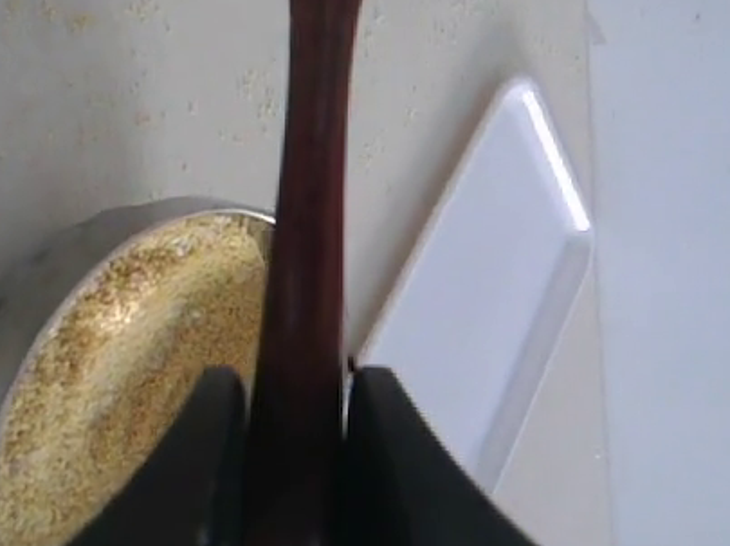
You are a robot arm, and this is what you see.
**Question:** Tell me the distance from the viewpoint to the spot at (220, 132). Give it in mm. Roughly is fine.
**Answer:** 325 millimetres

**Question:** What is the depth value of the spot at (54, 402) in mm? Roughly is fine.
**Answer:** 235 millimetres

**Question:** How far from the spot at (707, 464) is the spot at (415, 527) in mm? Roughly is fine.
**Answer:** 682 millimetres

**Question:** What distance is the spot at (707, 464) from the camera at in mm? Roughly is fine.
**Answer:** 706 millimetres

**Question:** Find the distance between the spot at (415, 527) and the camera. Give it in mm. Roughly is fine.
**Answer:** 82 millimetres

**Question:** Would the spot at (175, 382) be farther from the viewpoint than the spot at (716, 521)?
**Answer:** no

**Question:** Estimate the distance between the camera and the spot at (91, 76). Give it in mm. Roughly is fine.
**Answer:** 273 millimetres

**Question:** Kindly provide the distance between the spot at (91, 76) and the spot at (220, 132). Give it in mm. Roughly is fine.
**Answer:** 63 millimetres

